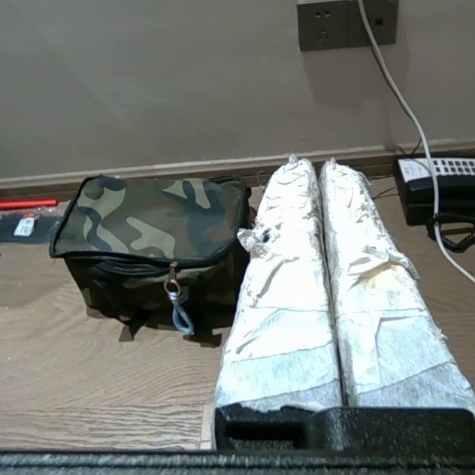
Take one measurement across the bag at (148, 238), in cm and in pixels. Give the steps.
Real size ~ 25.6 cm
Opposite edges: (147, 320), (150, 178)
Size in the image = sqrt((150 - 147)**2 + (320 - 178)**2) = 142 px
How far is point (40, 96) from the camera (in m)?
0.956
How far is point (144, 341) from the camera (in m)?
0.857
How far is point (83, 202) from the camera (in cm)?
86.6
